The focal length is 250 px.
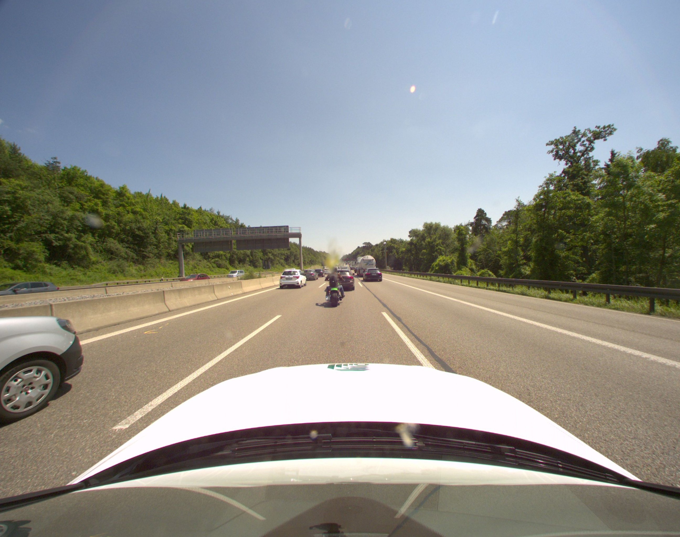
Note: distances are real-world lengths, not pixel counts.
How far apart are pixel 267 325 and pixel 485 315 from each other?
21.5 feet

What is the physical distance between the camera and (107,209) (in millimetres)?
39261

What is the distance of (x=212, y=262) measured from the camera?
216 feet

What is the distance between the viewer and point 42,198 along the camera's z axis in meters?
31.8

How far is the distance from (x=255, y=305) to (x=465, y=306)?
28.2 ft

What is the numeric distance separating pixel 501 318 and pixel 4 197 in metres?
46.5

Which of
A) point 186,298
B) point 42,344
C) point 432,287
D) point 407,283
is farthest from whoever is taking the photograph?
point 407,283

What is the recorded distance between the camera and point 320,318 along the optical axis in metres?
7.85

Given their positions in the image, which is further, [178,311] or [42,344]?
[178,311]

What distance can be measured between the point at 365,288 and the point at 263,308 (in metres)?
9.47

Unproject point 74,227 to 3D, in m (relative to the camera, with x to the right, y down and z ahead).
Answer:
(-34.71, -4.99, 32.70)

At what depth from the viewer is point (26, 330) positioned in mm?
2760

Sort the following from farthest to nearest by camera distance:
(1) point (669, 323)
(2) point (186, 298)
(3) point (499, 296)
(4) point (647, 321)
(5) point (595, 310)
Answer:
(3) point (499, 296)
(2) point (186, 298)
(5) point (595, 310)
(4) point (647, 321)
(1) point (669, 323)

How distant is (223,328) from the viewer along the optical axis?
6.64 m

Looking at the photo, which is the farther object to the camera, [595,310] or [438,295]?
[438,295]

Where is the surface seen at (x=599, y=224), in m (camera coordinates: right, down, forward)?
(19.31, -3.19, 19.32)

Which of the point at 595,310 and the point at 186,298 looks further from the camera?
the point at 186,298

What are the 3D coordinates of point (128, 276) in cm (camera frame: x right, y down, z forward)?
(-3202, 141, 3776)

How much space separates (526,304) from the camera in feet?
31.7

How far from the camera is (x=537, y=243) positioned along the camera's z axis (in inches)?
979

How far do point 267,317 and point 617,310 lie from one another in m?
11.3

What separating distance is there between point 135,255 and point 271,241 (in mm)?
23850

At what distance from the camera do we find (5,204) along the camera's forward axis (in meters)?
27.4
